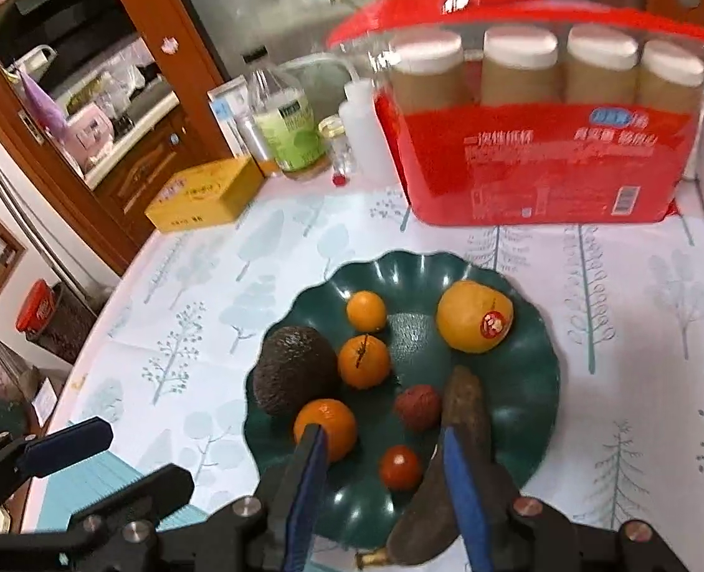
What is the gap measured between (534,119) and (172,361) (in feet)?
1.38

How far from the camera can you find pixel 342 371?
27.8 cm

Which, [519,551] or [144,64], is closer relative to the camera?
[519,551]

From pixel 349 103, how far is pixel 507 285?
0.27 metres

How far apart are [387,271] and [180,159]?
4.739ft

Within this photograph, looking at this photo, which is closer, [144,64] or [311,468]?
[311,468]

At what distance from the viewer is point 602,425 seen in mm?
215

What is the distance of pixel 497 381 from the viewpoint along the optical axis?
0.26 metres

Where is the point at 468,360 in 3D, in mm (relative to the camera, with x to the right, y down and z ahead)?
(89, 56, 276)

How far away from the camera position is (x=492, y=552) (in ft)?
0.19

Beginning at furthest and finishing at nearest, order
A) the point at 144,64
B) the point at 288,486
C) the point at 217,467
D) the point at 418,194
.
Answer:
the point at 144,64 → the point at 418,194 → the point at 217,467 → the point at 288,486

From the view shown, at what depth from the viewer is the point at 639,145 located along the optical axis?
0.23 m

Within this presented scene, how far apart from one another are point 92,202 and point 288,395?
117.3 cm

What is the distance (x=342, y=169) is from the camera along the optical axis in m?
0.49

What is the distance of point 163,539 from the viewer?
65 millimetres

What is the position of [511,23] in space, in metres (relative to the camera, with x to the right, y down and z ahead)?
(0.110, -0.199, 0.215)

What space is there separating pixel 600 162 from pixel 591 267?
0.321 feet

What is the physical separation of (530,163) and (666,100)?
13.4 centimetres

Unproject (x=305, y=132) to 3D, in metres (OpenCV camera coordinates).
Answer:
(-0.063, -0.203, 0.471)

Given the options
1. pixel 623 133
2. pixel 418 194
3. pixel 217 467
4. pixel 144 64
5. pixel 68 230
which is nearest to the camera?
pixel 623 133

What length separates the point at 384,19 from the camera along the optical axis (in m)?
0.23

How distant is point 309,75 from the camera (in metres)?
0.43
